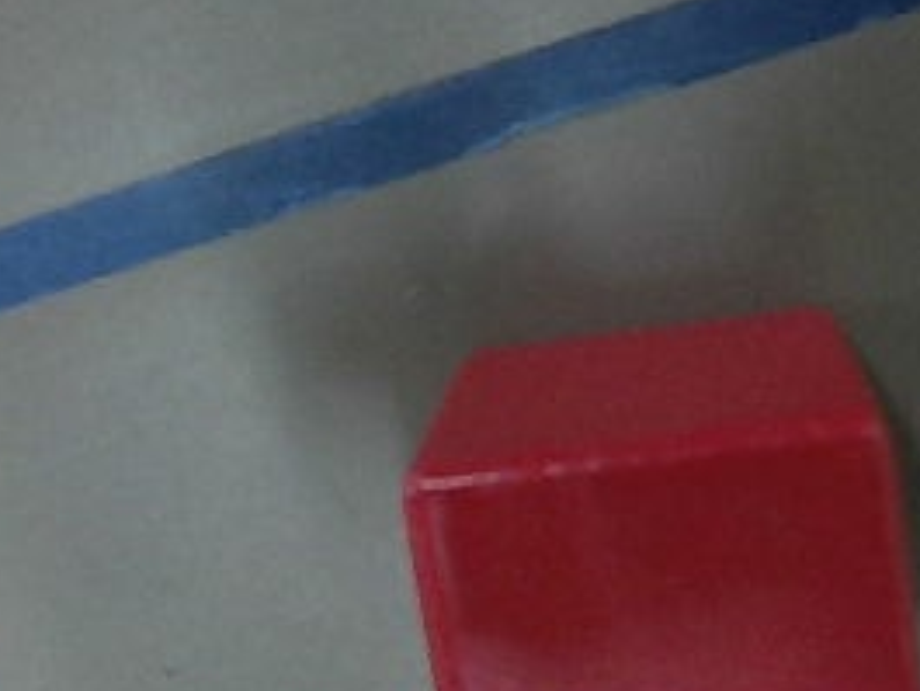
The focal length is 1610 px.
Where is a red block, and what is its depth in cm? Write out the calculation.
Location: (654, 515)
Endpoints: (430, 641), (908, 580)
Size in the image = sqrt((908 - 430)^2 + (641 - 580)^2) = 482 px
Actual size: about 4.8 cm
Distance from the camera = focal length * actual size / size in the image = 1610 * 4.8 / 482 = 16.0 cm
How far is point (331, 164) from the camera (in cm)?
20.0
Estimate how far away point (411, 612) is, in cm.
21.3
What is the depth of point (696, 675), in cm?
16.2
